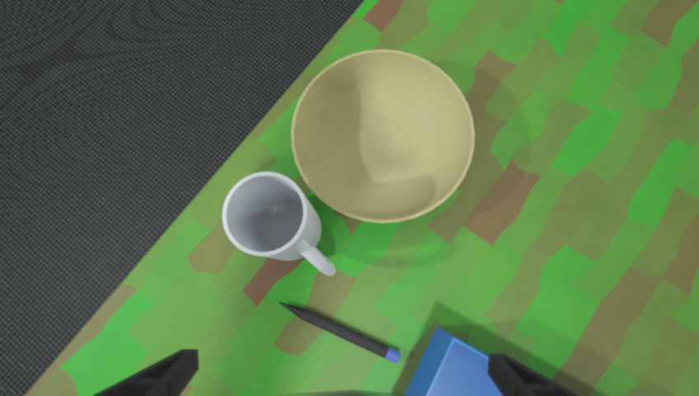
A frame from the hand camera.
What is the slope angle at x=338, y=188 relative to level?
40 degrees

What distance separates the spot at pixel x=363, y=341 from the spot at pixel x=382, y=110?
0.249 m

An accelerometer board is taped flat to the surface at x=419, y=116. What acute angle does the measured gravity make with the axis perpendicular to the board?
31 degrees

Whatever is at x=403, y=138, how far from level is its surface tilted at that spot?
0 degrees

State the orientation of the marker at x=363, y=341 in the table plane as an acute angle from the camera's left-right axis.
24 degrees

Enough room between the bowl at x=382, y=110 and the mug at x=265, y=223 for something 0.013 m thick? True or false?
false

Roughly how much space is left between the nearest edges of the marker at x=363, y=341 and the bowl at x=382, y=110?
0.107 m

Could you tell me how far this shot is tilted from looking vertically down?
12 degrees

